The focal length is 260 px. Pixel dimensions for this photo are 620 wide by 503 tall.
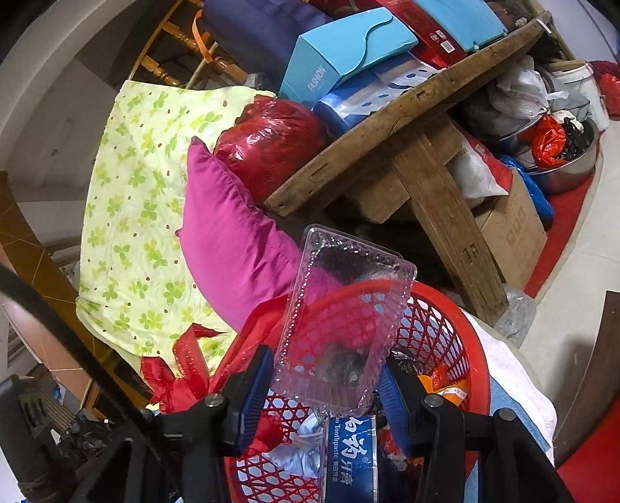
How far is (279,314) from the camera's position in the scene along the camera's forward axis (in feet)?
0.632

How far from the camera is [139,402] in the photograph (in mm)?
968

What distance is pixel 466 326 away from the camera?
0.137 meters

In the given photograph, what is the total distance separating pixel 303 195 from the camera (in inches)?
14.09

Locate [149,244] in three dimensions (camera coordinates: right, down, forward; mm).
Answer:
(-780, -52, 1078)

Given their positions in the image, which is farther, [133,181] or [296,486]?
[133,181]

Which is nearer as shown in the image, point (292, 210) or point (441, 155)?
point (292, 210)

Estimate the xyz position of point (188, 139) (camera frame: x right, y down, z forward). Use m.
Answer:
(-0.354, -0.336, 0.647)

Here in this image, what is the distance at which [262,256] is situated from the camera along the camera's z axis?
334 millimetres

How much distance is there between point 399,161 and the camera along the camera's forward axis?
409 millimetres

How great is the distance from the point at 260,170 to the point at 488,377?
383mm

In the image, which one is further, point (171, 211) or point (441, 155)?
point (171, 211)

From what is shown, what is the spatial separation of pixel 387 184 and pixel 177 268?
3.405 ft

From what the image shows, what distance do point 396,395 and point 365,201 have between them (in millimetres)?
375

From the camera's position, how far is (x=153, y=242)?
107.9 centimetres

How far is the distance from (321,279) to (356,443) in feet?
0.459

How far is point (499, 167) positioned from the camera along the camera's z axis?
20.76 inches

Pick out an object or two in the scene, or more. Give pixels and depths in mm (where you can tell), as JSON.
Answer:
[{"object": "blue toothpaste box", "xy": [350, 461], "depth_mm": 138}, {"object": "clear plastic tray", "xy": [346, 314]}]
